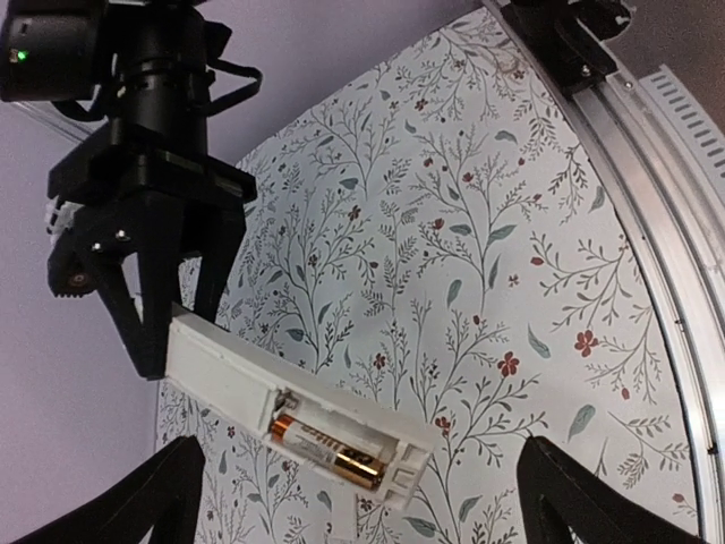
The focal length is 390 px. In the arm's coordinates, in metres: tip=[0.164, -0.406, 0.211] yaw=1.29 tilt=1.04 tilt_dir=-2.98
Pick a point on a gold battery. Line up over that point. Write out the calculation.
Gold battery: pixel (358, 467)
Where the gripper would land: (409, 462)
Offset right in the image ~ -0.017 m
Offset up in the image ~ -0.002 m
Image right, in the arm's axes = (cos(yaw), sin(yaw)) = (cos(1.29), sin(1.29)) = (0.277, 0.961)
Image up, in the arm's axes = (-sin(yaw), cos(yaw)) = (-0.961, 0.277)
Move = offset right * image right + offset up * image up = -0.017 * (0.277, 0.961) + (-0.002) * (-0.961, 0.277) = (-0.003, -0.017) m
Goal = tip + move = (0.164, -0.406) + (-0.003, -0.017) = (0.161, -0.423) m
Distance to move = sqrt((-0.003)**2 + (-0.017)**2) = 0.017 m
Lined up before moving (within 0.02 m)? 0.017 < 0.02, so yes
